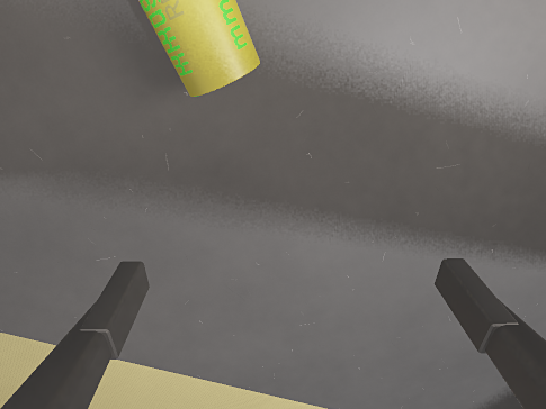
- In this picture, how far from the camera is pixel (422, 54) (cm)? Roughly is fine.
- 15cm from the camera.
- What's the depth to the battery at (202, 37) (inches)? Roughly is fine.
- Around 5in.
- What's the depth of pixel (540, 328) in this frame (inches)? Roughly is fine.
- Looks like 11in.
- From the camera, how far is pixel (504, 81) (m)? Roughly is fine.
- That's 0.16m.
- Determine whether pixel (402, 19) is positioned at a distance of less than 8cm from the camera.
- No.
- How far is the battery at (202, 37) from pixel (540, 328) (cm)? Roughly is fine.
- Estimated: 34cm.
